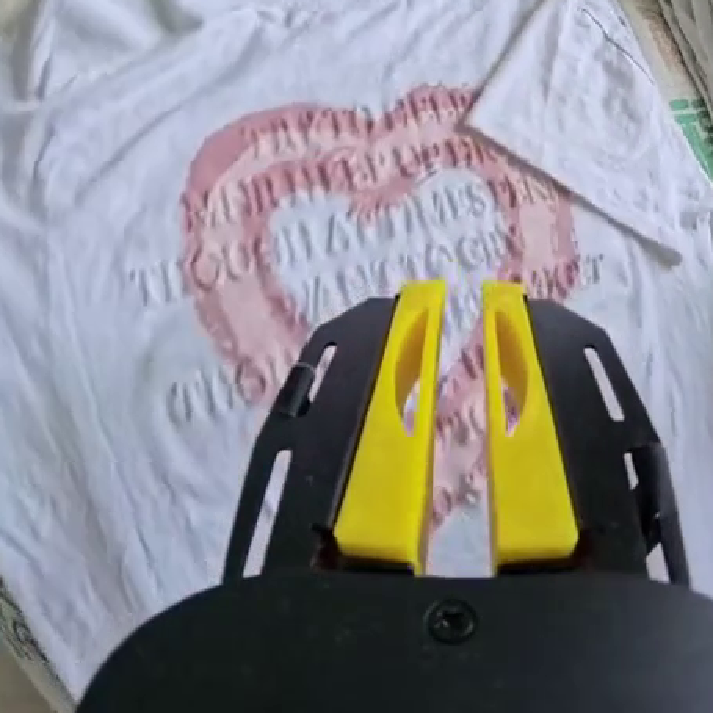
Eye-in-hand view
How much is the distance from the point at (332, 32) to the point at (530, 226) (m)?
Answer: 0.16 m
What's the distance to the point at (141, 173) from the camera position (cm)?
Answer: 19 cm
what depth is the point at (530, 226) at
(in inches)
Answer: 9 in
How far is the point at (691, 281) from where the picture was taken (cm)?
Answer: 24 cm
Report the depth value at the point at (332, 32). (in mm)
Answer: 201 mm
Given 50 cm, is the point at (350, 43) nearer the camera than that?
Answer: yes
